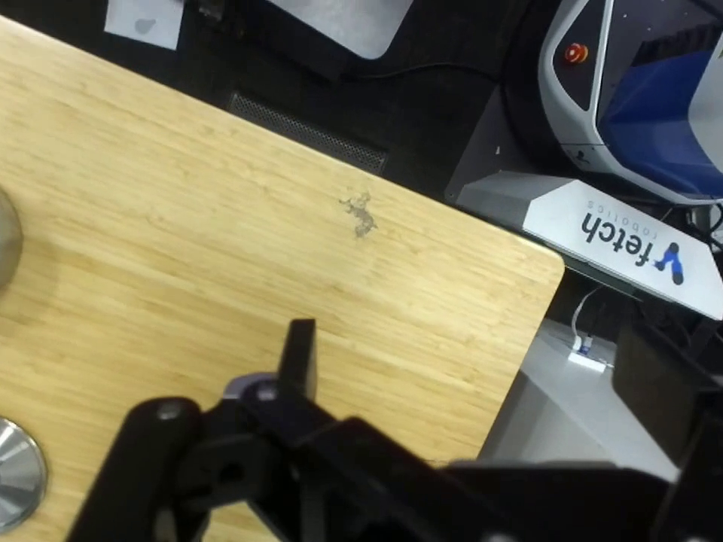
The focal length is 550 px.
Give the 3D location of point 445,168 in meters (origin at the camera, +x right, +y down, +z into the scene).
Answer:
(0.205, -0.251, 1.345)

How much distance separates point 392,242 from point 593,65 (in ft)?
2.29

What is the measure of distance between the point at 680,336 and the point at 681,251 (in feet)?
1.69

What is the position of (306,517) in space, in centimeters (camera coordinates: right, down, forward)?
(-1.0, 4.4, 9.8)

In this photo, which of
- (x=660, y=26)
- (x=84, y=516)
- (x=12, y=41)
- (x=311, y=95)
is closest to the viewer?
(x=84, y=516)

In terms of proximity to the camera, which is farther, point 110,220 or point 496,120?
point 496,120

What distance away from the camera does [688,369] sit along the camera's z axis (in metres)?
0.13

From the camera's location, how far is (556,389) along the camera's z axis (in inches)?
25.71

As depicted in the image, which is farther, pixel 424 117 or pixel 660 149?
pixel 424 117

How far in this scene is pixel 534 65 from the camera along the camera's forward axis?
1174mm

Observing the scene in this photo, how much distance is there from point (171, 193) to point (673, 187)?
93.4 centimetres

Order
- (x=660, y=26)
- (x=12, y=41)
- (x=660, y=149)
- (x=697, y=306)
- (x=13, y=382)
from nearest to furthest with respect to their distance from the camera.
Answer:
1. (x=12, y=41)
2. (x=13, y=382)
3. (x=660, y=149)
4. (x=660, y=26)
5. (x=697, y=306)

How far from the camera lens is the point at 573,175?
3.919 feet

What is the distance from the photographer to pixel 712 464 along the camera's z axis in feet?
0.29

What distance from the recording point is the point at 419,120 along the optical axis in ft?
4.31

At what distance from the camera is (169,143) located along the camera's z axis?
1.526ft

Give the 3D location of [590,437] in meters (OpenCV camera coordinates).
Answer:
(0.222, 0.162, 0.532)

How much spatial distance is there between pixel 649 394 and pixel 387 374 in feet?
1.29

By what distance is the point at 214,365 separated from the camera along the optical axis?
1.660 ft

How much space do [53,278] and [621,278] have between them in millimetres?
922

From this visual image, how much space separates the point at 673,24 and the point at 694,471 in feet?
3.54

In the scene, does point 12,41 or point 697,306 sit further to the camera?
point 697,306

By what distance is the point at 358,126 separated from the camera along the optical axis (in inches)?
51.28
